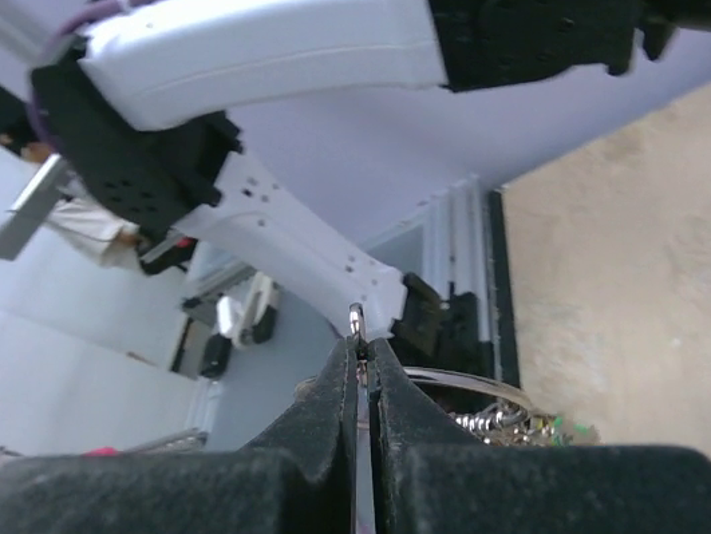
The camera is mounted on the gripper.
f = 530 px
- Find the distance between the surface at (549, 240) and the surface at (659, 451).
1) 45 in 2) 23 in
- 2
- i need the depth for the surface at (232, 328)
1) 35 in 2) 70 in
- 1
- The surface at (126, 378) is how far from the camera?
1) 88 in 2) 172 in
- 1
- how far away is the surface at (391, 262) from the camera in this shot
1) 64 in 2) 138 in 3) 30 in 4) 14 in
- 3
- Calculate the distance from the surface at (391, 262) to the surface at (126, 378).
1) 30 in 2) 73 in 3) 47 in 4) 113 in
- 2
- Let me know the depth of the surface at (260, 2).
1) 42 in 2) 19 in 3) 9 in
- 3
